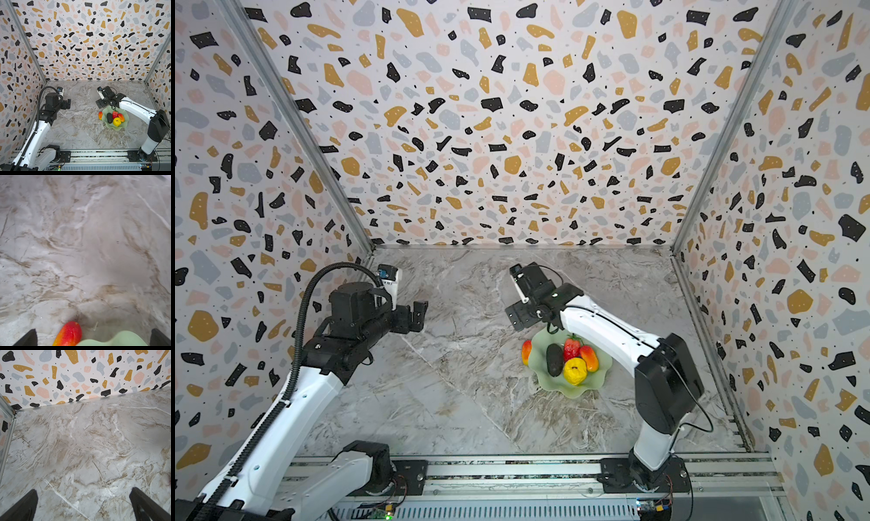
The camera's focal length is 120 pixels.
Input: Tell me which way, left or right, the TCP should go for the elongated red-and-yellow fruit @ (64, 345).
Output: Left.
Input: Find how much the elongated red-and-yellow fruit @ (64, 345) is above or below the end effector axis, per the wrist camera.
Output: 4.1 inches down.
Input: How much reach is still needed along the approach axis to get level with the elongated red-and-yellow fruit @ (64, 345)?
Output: 2.2 inches.
